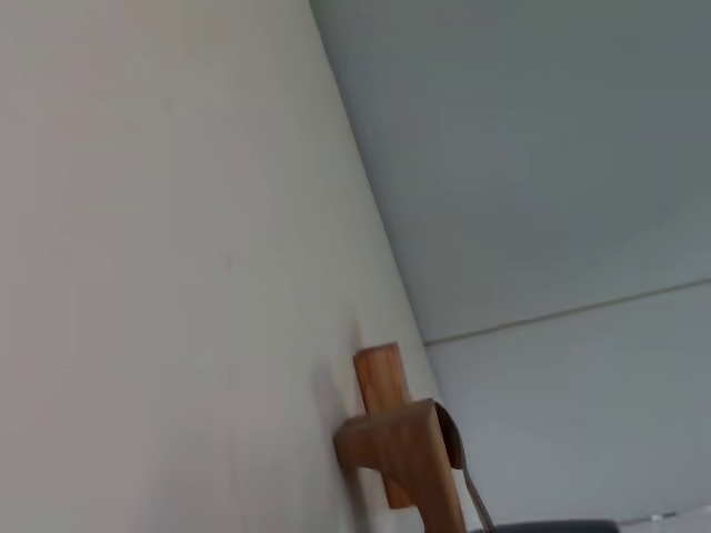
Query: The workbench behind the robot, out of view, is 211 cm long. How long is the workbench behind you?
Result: 211 cm
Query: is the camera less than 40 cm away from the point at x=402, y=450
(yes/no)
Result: Yes.
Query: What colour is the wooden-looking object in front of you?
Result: Brown
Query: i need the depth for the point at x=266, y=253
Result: Approximately 18.3 cm.
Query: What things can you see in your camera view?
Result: I can see a brown wooden-looking object with a curved part, a thin cord or strip beside it, a dark object at the bottom edge, and pale plain surfaces.
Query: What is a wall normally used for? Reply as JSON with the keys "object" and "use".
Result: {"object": "wall", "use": "enclosing or dividing a space"}
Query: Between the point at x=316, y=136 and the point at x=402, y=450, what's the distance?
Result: Approximately 17.8 cm.
